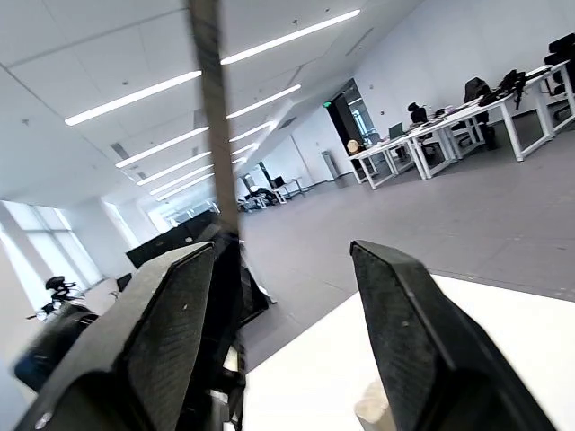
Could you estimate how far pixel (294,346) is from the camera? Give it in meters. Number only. 0.69
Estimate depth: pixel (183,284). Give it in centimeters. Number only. 7
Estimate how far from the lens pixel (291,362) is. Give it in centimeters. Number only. 64
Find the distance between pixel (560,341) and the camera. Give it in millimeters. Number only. 381
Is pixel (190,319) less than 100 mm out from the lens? yes
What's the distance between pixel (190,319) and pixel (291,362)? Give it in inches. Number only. 25
